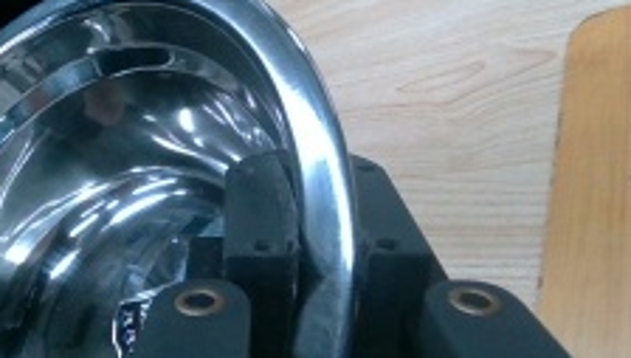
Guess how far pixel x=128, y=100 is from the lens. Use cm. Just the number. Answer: 16.4
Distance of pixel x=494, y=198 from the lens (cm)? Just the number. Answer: 20.8
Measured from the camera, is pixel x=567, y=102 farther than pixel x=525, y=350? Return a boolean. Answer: true
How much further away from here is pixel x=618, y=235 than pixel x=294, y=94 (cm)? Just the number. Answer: 8.6
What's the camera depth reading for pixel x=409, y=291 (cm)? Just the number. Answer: 7.9
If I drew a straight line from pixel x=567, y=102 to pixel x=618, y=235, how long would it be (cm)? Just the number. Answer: 5.4
